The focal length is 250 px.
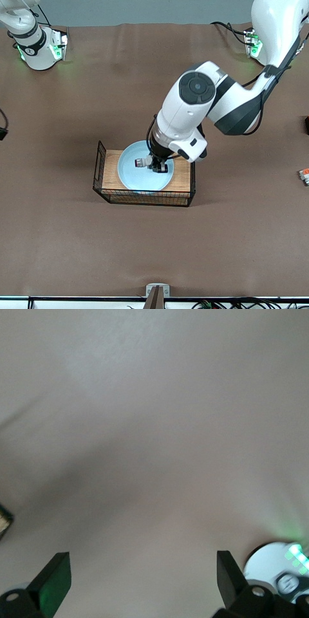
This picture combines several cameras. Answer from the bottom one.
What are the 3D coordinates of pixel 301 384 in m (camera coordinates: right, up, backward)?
(0.316, 0.170, -0.527)

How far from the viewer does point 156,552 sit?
0.587 metres

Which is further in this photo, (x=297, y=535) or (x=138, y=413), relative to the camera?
(x=297, y=535)

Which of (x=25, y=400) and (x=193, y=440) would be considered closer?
(x=25, y=400)

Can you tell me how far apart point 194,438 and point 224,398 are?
102mm

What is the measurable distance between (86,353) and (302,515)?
63.5cm

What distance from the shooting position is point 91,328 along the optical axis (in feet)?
1.398

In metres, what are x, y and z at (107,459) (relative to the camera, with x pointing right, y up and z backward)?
(-0.093, 0.007, -0.500)

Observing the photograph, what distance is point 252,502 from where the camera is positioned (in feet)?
1.953

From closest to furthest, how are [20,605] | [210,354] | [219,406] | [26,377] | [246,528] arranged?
[20,605], [26,377], [210,354], [219,406], [246,528]

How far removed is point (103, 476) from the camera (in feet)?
1.668

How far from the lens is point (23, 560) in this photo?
0.532m

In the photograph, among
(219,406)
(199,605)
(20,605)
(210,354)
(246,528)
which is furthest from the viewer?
(199,605)

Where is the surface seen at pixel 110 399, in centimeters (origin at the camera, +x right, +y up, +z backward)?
(-8.2, 11.9, -46.6)

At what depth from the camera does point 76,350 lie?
1.419ft

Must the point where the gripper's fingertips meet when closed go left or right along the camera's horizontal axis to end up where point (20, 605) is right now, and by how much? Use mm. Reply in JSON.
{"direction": "left", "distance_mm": 46}

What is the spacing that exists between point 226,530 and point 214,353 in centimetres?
40.1

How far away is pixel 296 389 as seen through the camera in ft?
1.733

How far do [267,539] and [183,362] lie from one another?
488mm

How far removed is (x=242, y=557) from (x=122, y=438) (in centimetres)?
43.9

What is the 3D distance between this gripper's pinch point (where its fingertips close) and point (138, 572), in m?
0.477

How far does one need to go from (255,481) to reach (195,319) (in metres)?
0.371

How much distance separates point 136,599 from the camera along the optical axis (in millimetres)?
619

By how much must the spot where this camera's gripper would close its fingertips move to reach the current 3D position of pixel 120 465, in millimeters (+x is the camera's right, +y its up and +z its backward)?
(-61, 57, -344)

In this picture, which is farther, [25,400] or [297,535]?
[297,535]

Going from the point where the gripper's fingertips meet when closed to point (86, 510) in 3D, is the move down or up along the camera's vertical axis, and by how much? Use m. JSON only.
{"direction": "down", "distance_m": 0.039}

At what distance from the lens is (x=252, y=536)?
0.627 m
